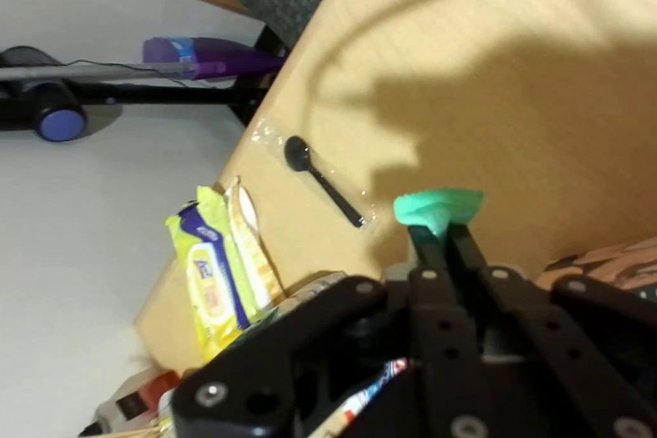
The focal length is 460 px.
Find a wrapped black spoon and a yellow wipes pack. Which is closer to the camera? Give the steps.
Wrapped black spoon: at (330, 189), depth ~ 53.7 cm
Yellow wipes pack: at (209, 280), depth ~ 64.0 cm
Depths: 53.7 < 64.0
Closer: wrapped black spoon
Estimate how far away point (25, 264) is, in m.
0.81
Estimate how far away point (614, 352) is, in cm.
11.3
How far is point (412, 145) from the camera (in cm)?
47.9
